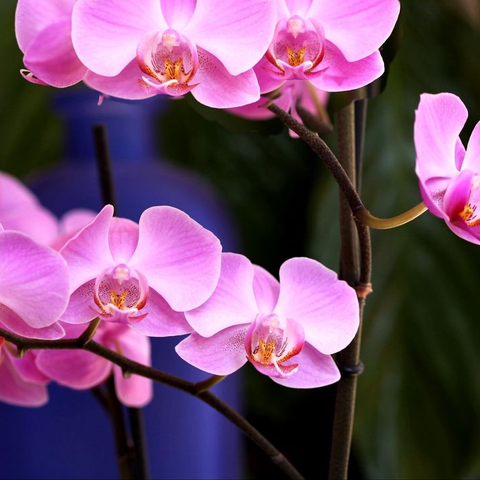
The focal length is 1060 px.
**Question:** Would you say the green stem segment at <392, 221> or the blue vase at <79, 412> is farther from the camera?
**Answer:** blue vase

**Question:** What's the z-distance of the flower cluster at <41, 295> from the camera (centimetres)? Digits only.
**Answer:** 41.8

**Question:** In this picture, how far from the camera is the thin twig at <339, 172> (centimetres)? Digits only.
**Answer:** 41.6

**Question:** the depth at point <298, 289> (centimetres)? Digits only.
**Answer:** 42.9

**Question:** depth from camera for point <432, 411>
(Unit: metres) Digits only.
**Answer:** 1.057

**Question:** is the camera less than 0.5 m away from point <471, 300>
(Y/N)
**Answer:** N

